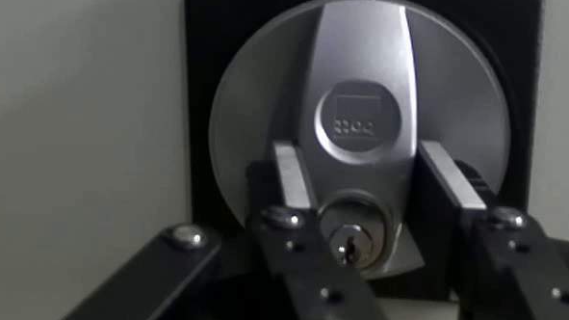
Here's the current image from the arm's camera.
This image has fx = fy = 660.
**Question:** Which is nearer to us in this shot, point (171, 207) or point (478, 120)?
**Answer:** Point (478, 120).

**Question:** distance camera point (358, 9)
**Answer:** 17.1 centimetres.

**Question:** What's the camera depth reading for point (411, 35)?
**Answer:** 17.3 centimetres.

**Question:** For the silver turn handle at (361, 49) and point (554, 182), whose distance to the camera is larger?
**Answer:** Point (554, 182).

